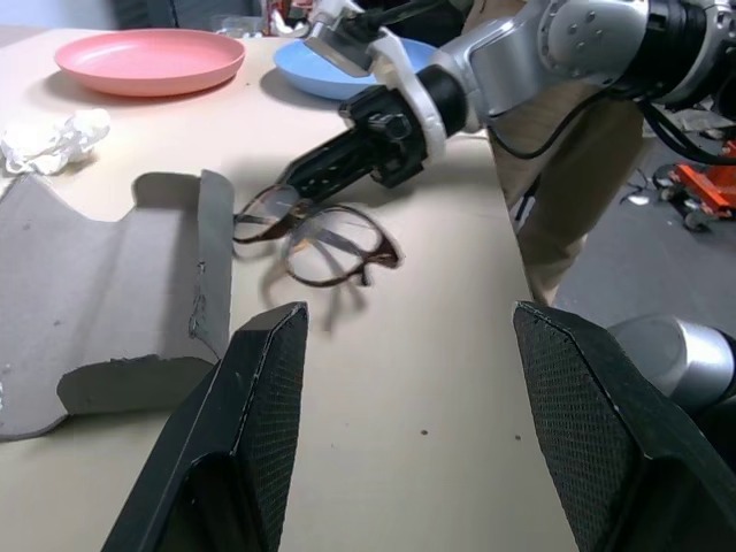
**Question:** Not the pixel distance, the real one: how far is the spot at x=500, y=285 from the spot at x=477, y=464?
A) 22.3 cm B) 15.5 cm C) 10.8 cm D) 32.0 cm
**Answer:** C)

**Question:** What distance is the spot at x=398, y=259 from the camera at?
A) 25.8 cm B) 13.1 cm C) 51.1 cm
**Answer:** A)

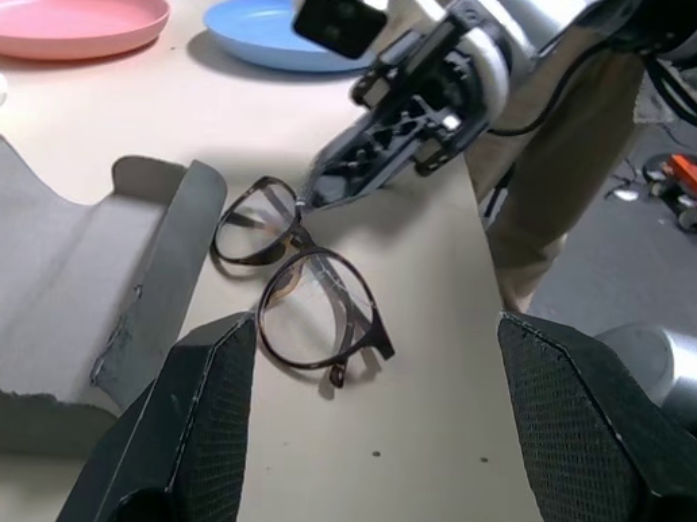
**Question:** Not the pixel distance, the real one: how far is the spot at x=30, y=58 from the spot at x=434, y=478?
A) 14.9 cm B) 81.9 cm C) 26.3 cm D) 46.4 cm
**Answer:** D)

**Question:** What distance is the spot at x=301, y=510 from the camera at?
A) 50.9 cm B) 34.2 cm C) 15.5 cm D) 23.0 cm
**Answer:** C)

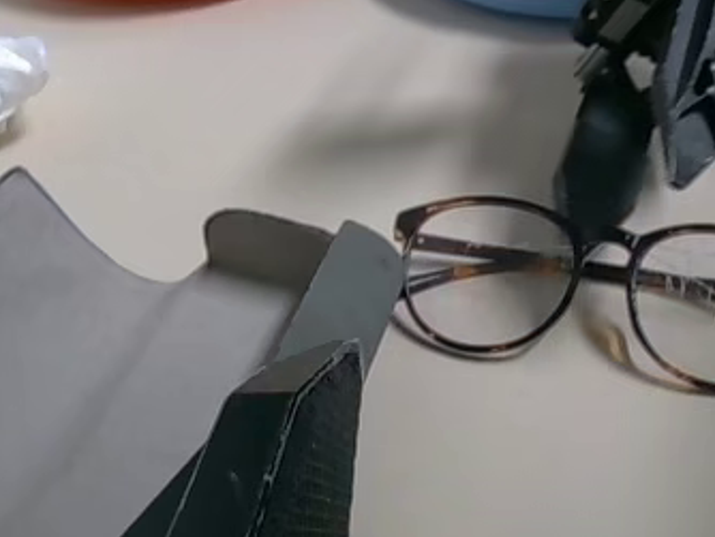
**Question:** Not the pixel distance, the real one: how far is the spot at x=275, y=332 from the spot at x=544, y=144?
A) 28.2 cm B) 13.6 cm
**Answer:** B)

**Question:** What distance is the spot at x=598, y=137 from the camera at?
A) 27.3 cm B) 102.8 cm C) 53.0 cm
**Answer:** A)

